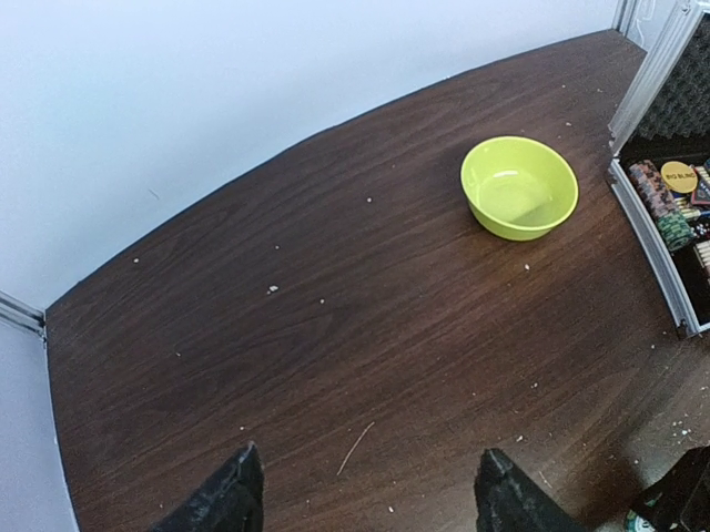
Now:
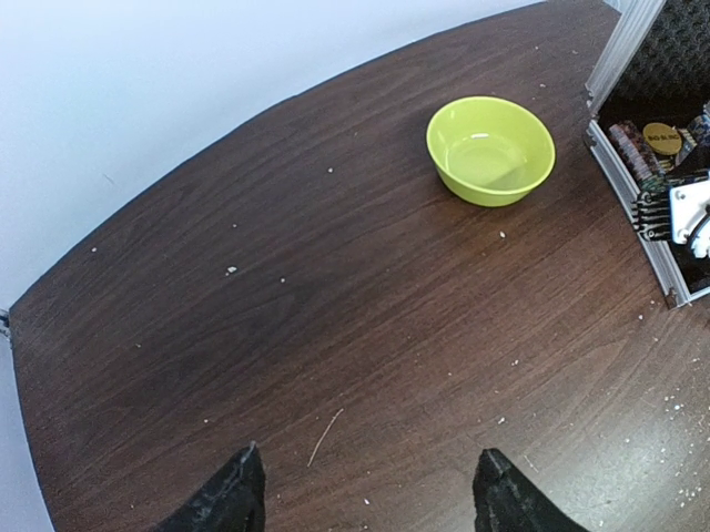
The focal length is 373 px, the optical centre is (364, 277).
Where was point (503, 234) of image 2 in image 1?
[527, 266]
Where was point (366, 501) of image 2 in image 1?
[391, 509]
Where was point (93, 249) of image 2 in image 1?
[135, 260]
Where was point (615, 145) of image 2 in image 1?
[634, 184]
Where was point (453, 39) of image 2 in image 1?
[485, 76]
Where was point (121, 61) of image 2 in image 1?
[174, 84]
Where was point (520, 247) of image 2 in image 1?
[543, 279]
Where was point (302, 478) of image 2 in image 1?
[331, 485]
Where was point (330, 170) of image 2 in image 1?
[369, 199]
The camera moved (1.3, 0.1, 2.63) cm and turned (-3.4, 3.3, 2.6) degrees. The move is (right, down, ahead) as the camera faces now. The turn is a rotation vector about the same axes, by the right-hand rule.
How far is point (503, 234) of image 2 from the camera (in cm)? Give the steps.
Same point in image 1: (527, 266)
Lens distortion: too large to triangulate
Depth by eye ≈ 31.7 cm
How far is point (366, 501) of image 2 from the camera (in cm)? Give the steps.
Same point in image 1: (391, 509)
Lens distortion: too large to triangulate
Depth by eye ≈ 25.3 cm
